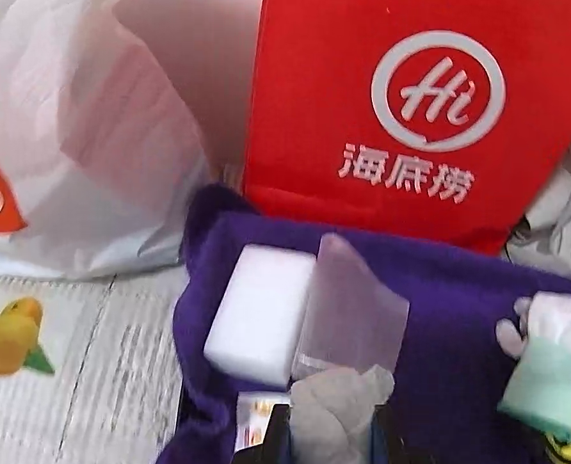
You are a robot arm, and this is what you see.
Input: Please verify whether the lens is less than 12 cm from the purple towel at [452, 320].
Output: No
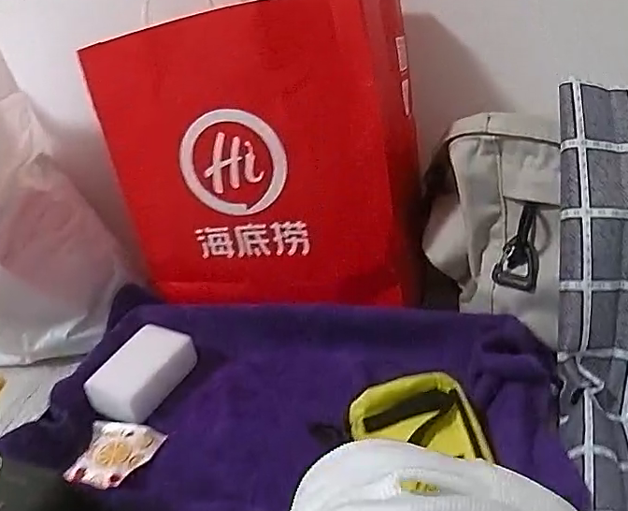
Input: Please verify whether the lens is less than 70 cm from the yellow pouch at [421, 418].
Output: Yes
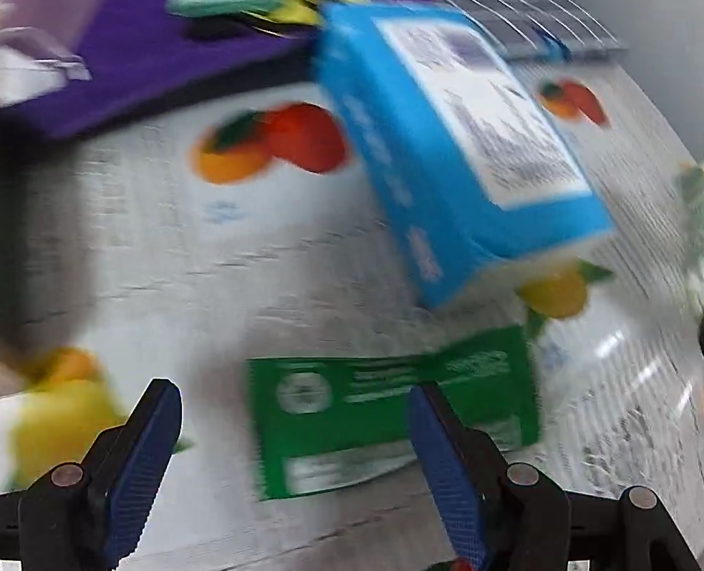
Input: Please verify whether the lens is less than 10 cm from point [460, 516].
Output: Yes
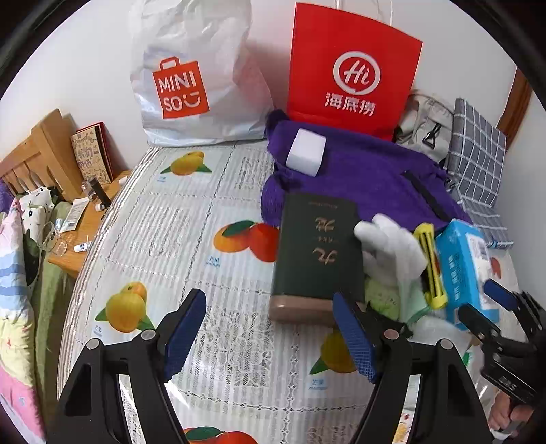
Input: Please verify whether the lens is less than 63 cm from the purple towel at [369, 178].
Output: Yes
